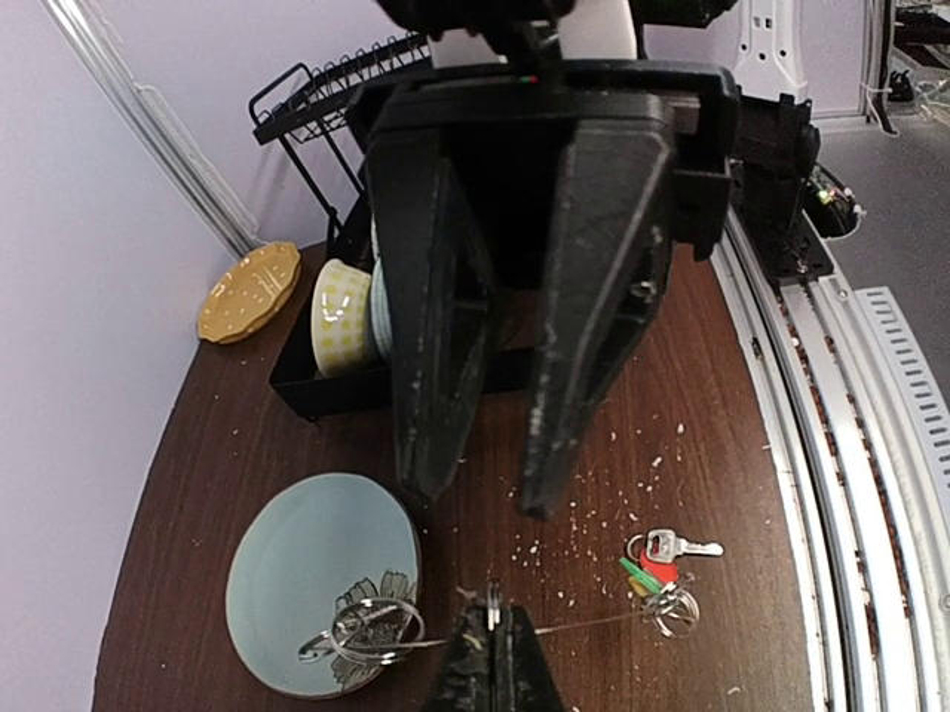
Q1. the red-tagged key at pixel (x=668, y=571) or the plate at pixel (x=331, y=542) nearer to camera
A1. The red-tagged key sits closer.

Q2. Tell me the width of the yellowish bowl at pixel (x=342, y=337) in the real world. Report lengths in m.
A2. About 0.051 m.

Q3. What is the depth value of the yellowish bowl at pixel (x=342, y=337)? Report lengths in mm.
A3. 422 mm or so.

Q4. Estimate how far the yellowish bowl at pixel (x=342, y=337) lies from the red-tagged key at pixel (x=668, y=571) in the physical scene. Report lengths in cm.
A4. I get 32.1 cm.

